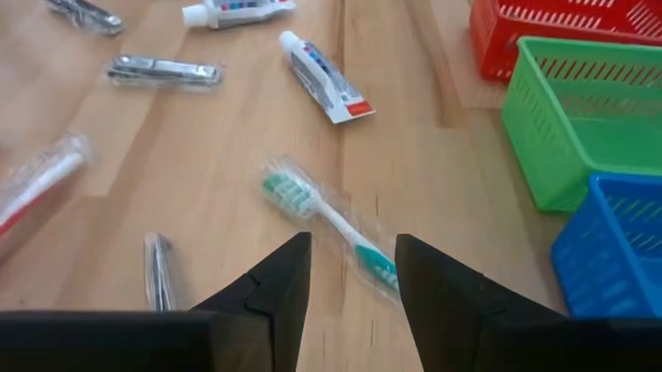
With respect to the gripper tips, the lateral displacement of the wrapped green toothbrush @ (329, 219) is 0.4 inches to the left.
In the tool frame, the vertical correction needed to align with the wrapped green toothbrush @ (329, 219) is 1.1 inches down.
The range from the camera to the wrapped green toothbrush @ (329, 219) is 7.6 inches.
